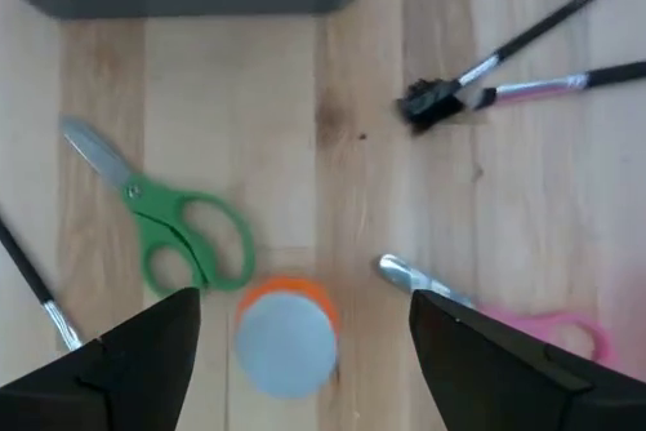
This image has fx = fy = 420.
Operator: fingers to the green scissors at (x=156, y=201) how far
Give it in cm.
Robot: 12.5
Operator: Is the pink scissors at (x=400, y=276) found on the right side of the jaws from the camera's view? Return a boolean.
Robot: True
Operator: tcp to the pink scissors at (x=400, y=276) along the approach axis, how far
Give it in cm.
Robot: 8.2
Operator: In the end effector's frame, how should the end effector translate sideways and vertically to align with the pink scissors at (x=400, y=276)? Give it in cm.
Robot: right: 5.2, then down: 3.2
